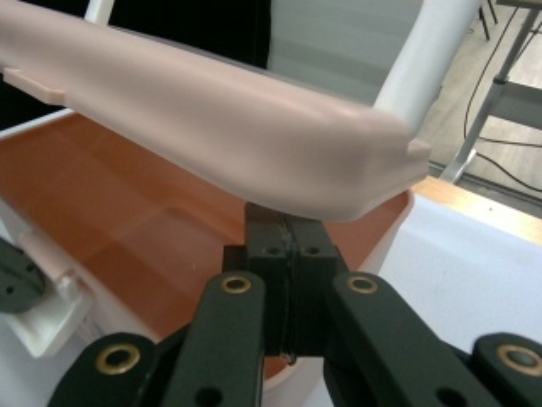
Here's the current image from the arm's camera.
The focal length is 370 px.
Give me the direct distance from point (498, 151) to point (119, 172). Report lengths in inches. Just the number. 75.6
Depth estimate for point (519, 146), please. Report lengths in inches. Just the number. 72.5
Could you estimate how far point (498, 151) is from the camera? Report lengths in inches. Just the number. 70.5
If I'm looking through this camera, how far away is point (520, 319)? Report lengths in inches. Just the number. 11.8
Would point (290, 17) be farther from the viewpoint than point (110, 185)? yes
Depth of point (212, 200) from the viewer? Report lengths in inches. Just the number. 14.0
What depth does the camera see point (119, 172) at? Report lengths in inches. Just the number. 11.8
